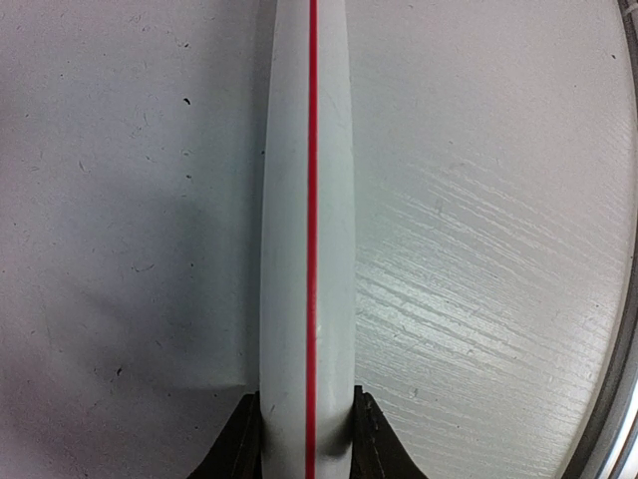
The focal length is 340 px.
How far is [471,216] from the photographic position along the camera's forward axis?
107mm

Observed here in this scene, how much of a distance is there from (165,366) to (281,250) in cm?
5.6

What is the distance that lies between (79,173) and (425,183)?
124mm

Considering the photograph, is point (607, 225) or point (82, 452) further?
point (607, 225)

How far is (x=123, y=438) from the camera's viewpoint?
0.090 metres

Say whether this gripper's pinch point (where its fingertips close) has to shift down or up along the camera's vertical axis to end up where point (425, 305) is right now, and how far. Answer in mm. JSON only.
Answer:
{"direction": "up", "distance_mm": 29}

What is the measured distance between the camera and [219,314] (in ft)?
0.326

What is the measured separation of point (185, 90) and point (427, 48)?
0.096m

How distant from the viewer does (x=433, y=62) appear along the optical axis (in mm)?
117

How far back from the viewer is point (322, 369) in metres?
0.074

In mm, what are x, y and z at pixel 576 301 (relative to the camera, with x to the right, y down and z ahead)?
(105, 27, 104)

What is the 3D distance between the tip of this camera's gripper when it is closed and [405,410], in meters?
0.031

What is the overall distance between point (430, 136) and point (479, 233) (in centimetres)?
3.8

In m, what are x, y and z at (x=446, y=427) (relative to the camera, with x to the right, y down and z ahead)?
(0.046, 0.065, 0.095)

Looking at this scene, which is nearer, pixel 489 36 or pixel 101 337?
pixel 101 337

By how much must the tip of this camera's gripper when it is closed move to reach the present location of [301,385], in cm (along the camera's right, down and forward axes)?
(-0.2, -1.7, -2.0)

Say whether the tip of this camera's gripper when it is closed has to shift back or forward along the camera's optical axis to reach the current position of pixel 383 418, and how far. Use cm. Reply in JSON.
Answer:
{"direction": "back", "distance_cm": 2.3}

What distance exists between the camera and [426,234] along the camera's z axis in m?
0.106

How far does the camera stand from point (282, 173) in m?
0.087

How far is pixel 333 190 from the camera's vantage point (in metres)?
0.084

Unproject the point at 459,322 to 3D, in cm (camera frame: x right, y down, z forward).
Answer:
(4.9, 2.9, 10.1)

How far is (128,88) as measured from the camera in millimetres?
111

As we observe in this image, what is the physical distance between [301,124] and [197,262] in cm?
5.2

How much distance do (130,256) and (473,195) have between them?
118mm
